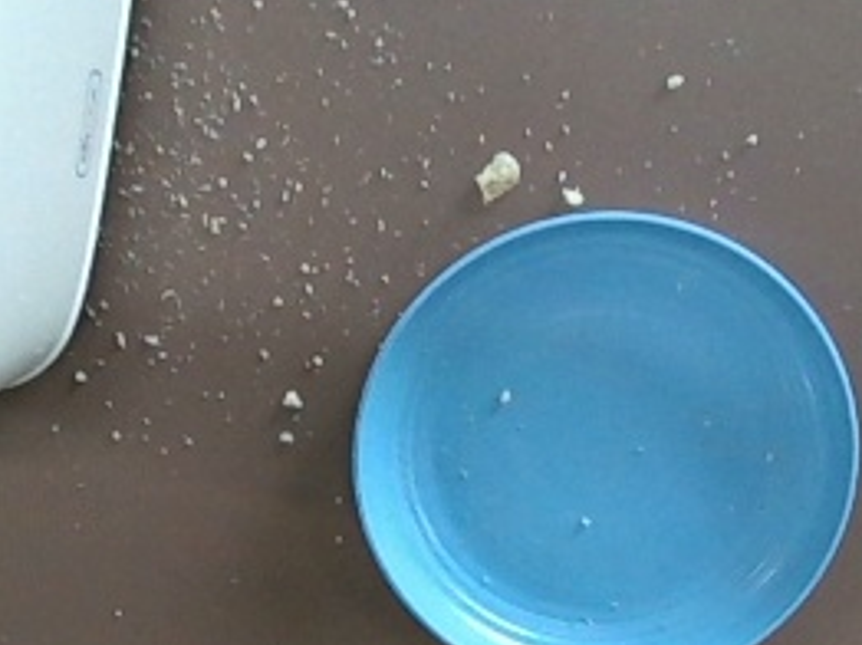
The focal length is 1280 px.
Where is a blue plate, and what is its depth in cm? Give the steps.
Position in the image: (607, 432)
Edge pixels: (356, 454), (857, 454)
Span in the image = 857 - 356 = 501 px
Real span ~ 19.6 cm
Depth = focal length * real span / span in the image = 1280 * 19.6 / 501 = 50.1 cm
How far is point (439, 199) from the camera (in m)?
0.50
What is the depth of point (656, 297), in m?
0.49
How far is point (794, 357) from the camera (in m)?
0.49
